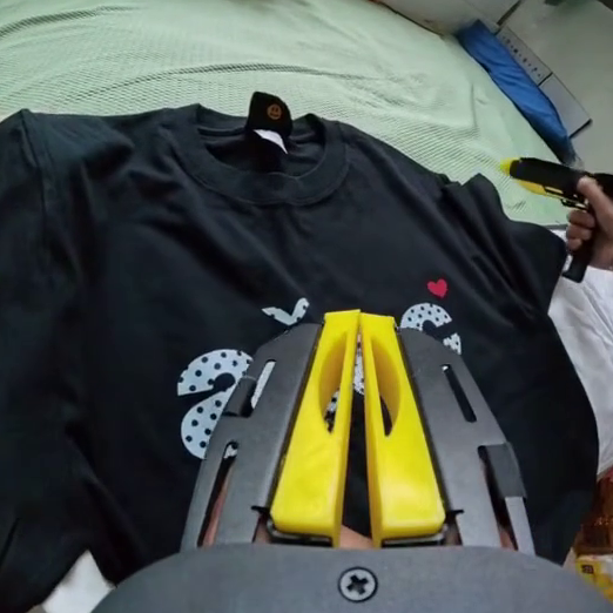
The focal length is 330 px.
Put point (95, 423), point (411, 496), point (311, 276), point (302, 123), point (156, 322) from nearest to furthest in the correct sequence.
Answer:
point (411, 496) < point (95, 423) < point (156, 322) < point (311, 276) < point (302, 123)

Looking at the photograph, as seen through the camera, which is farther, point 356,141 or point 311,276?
point 356,141

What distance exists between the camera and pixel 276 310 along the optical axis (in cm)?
28.0

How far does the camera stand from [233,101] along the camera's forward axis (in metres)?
0.379

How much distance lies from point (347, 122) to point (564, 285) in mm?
393

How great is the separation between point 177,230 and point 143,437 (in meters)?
0.164

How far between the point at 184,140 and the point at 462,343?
0.364 meters

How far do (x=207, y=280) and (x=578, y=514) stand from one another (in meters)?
0.502

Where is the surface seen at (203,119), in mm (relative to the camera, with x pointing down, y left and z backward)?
(-204, 118, -329)

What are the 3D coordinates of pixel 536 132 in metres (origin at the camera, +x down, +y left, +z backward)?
(-0.665, -0.801, -0.923)

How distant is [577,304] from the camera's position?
1.183 feet

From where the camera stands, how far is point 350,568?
0.147 ft

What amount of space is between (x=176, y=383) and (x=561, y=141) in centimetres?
139.4

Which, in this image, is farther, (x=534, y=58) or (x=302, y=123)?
(x=534, y=58)

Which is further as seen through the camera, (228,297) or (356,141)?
(356,141)

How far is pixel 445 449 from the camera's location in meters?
0.069

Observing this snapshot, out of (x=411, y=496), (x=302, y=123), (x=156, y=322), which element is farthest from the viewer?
(x=302, y=123)

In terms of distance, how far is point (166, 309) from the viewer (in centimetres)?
24.8

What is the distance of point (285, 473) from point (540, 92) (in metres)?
1.554

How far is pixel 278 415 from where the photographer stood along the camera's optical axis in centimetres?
8.3

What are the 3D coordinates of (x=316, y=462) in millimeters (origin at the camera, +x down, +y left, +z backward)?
(36, -1, -71)

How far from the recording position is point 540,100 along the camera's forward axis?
0.920m

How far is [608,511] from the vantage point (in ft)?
2.392
